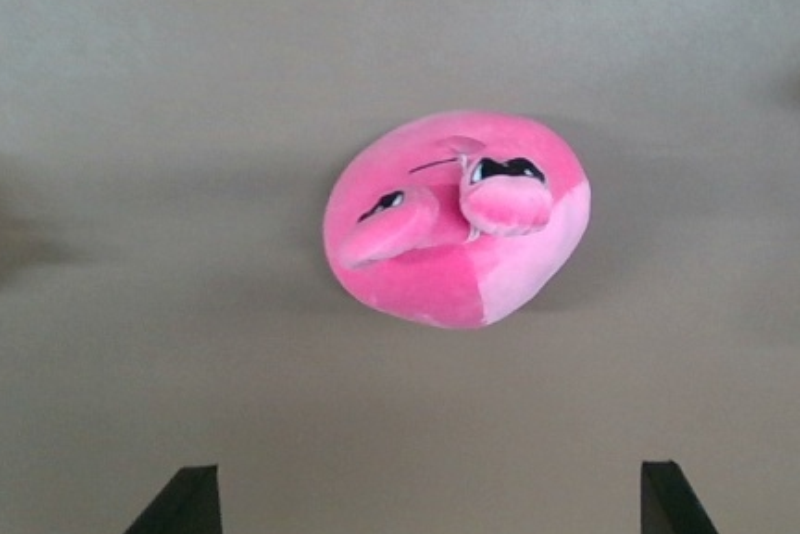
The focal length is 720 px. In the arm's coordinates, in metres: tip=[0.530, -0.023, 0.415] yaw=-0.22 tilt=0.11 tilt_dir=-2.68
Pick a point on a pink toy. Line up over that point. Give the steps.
Pink toy: pixel (460, 212)
Spot straight below the gripper: (493, 234)
Offset right in the picture ≈ -0.020 m
Offset up in the picture ≈ 0.015 m
Picture right, in the arm's axes = (cos(yaw), sin(yaw)) = (cos(-0.22), sin(-0.22)) = (0.976, -0.218)
Picture up, in the arm's axes = (-sin(yaw), cos(yaw)) = (0.218, 0.976)
Move = offset right × picture right + offset up × picture up = -0.020 × (0.976, -0.218) + 0.015 × (0.218, 0.976) = (-0.016, 0.019) m
Target = tip + move = (0.530, -0.023) + (-0.016, 0.019) = (0.514, -0.004) m
Length of the move = √((-0.016)² + 0.019²) = 0.025 m
Lined up already (within 0.02 m)? 0.025 ≥ 0.02, so no
